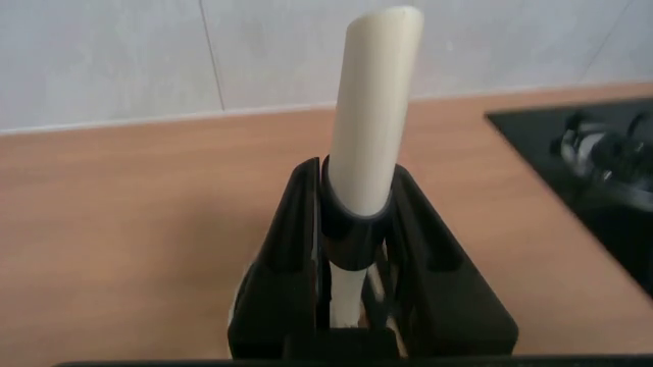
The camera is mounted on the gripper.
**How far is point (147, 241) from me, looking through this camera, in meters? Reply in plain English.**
Point (147, 241) lies at roughly 0.412m from the camera.

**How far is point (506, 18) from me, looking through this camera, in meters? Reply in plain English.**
Point (506, 18) lies at roughly 0.623m from the camera.

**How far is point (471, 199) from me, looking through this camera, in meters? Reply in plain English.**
Point (471, 199) lies at roughly 0.502m from the camera.

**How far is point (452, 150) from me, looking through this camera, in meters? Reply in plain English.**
Point (452, 150) lies at roughly 0.581m from the camera.

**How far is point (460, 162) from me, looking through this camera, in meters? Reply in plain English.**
Point (460, 162) lies at roughly 0.559m from the camera.

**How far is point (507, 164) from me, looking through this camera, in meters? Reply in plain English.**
Point (507, 164) lies at roughly 0.565m from the camera.

